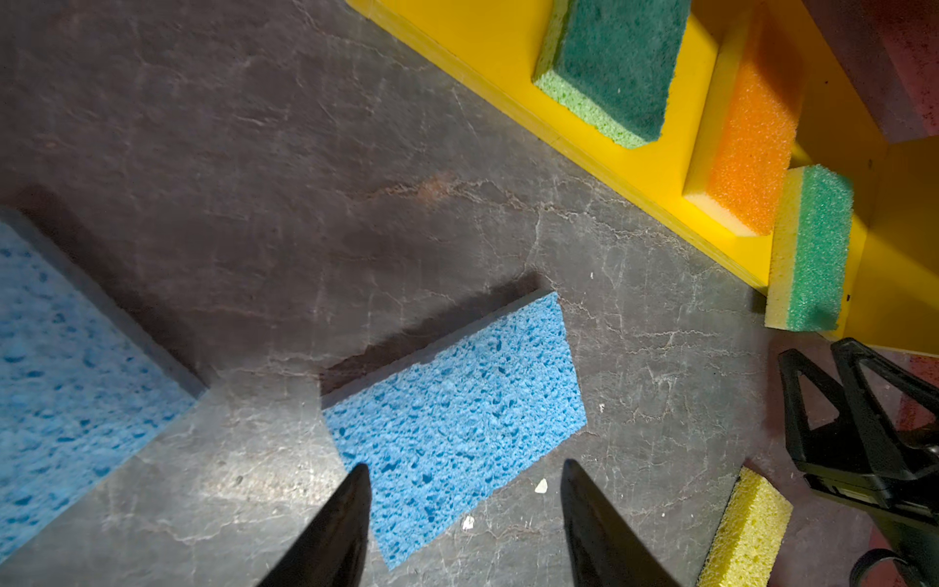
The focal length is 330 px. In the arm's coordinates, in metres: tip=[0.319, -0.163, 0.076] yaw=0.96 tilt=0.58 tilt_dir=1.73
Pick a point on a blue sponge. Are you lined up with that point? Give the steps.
Blue sponge: at (452, 422)
Where the gripper would land: (410, 411)
Gap right in the image ≈ 0.019 m
Gap up in the image ≈ -0.008 m
Image right, in the arm's axes = (cos(yaw), sin(yaw)) = (cos(0.96), sin(0.96)) = (0.574, 0.819)
Image up, in the arm's axes = (-sin(yaw), cos(yaw)) = (-0.819, 0.574)
Move = gap right × image right + gap up × image up = 0.019 × (0.574, 0.819) + (-0.008) × (-0.819, 0.574) = (0.017, 0.011) m
New position = tip + move = (0.319, -0.163) + (0.017, 0.011) = (0.336, -0.152) m
Distance to move = √(0.017² + 0.011²) = 0.02025 m
Lined up (within 0.02 m)? 0.02025 ≥ 0.02, so no
